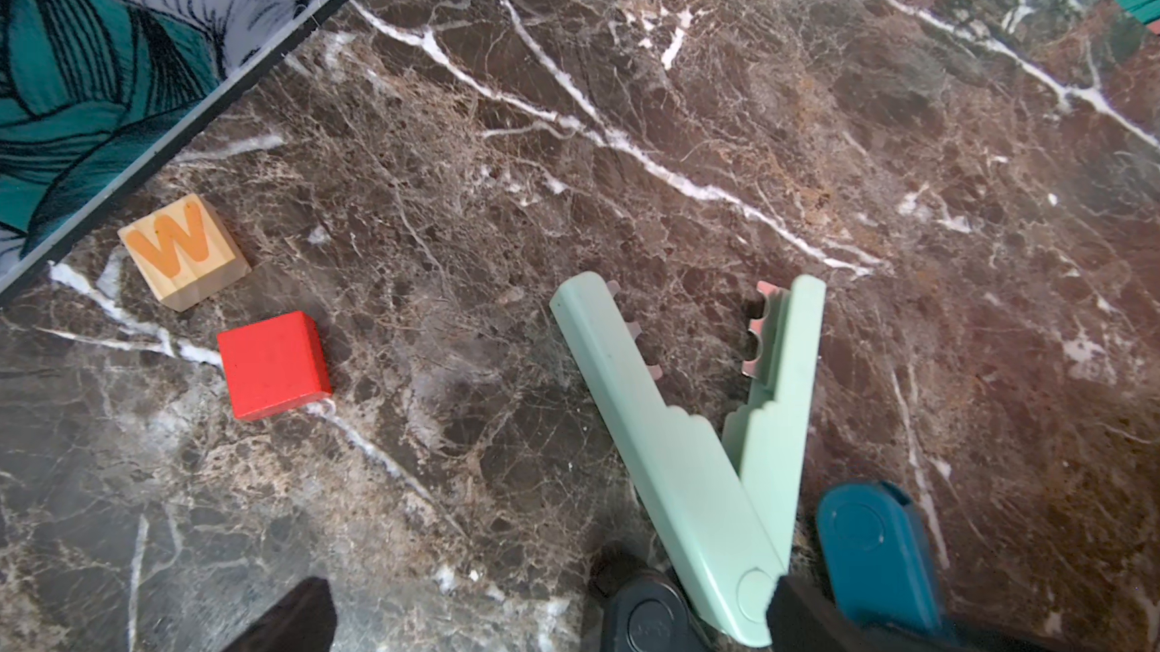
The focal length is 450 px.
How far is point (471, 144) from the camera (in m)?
0.208
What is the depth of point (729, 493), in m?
0.167
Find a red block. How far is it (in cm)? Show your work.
Location: (275, 366)
Endpoints: (262, 321), (286, 411)
Span in pixels = √((286 - 262)² + (411 - 321)²) = 93 px
Actual span ≈ 3.2 cm
Depth = focal length × actual span / span in pixels = 450 × 3.2 / 93 = 15.5 cm
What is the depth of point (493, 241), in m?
0.201
